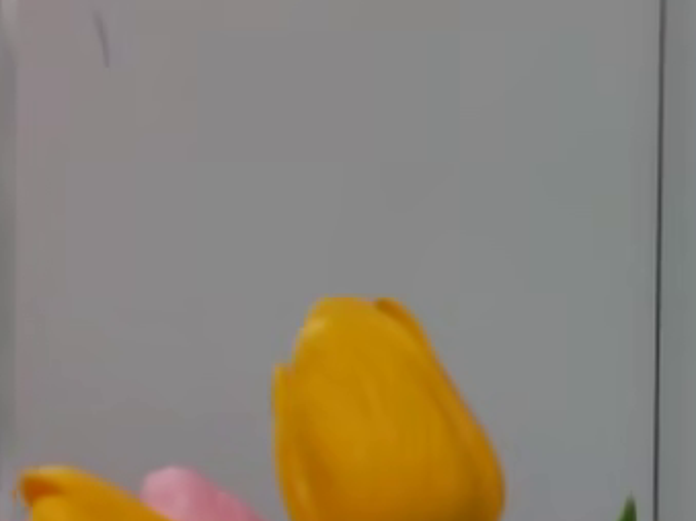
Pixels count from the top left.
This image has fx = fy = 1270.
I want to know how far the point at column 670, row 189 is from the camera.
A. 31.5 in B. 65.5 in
A
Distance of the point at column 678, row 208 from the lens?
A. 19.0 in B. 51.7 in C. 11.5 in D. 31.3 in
D
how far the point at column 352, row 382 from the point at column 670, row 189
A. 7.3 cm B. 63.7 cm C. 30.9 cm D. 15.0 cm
B
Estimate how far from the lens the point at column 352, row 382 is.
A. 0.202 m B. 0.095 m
A
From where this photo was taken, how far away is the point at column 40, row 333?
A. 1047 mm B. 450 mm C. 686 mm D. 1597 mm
C
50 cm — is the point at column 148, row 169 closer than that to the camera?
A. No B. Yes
A
